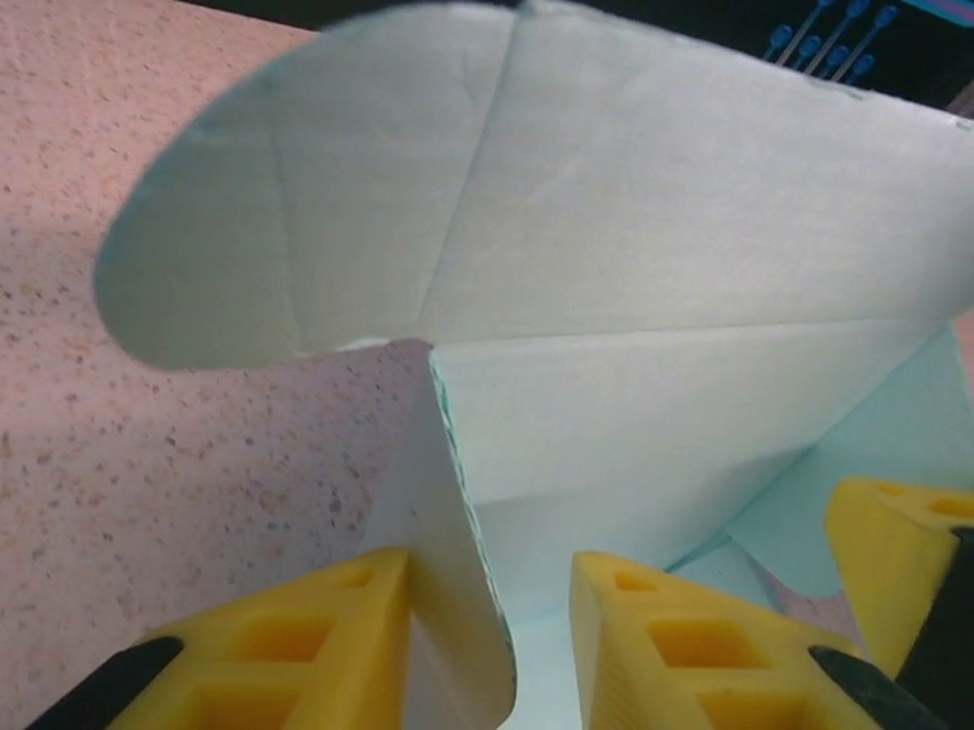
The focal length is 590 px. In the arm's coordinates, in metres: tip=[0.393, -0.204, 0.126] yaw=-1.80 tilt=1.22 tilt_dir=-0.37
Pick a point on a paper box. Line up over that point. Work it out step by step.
Paper box: at (677, 257)
Going straight down, the gripper lands at: (353, 717)
Offset right in the image: about 0.014 m
Offset up in the image: about 0.039 m
Image right, in the arm's axes = (cos(yaw), sin(yaw)) = (cos(-1.80), sin(-1.80)) = (-0.227, -0.974)
Image up, in the arm's axes = (-sin(yaw), cos(yaw)) = (0.974, -0.227)
Move = offset right * image right + offset up * image up = 0.014 * (-0.227, -0.974) + 0.039 * (0.974, -0.227) = (0.035, -0.022) m
Target = tip + move = (0.393, -0.204) + (0.035, -0.022) = (0.428, -0.226) m
Distance to move = sqrt(0.035^2 + (-0.022)^2) = 0.041 m
Already lined up (within 0.02 m)? 0.041 >= 0.02, so no
